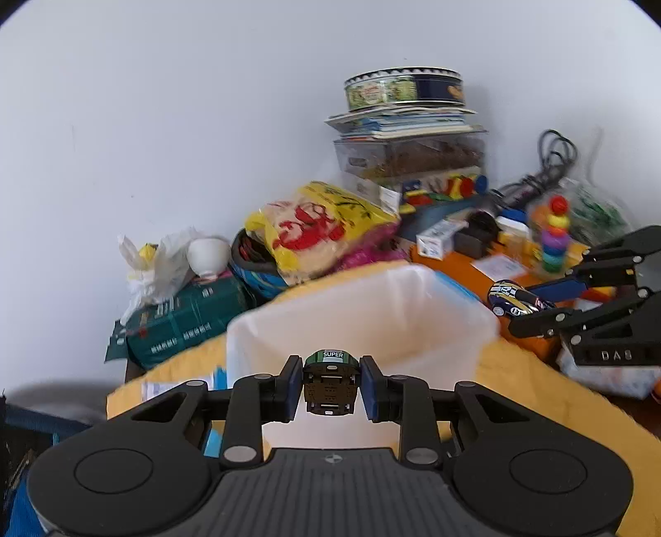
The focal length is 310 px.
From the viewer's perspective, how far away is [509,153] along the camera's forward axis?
0.555 meters

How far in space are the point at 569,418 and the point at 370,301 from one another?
0.305 m

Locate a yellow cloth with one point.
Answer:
(578, 397)

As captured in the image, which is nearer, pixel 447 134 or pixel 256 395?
pixel 256 395

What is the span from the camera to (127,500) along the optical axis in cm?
3.9

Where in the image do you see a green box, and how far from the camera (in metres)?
(186, 326), 0.522 metres

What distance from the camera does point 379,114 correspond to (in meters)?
0.465

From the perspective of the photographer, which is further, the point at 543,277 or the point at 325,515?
the point at 543,277

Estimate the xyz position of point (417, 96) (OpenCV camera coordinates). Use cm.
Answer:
(15.3, -34.4, 44.1)

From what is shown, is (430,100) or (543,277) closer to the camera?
(543,277)

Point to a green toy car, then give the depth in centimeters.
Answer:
(331, 382), 12.9 centimeters

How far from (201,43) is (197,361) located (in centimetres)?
65.4

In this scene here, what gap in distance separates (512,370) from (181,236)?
0.612 metres

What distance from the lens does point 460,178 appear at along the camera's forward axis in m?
0.587

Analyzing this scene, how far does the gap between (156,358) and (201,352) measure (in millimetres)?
123

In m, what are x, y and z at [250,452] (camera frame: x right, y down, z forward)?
(-0.018, 0.035, 0.061)

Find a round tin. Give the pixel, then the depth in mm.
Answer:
[405, 89], 437 mm

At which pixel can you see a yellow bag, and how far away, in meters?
(318, 231), 0.525 meters

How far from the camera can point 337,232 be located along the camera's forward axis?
53.0 cm

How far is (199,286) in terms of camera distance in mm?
585

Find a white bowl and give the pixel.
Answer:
[209,256]

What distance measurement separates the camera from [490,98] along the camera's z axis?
1.702 feet

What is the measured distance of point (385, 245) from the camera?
23.78 inches
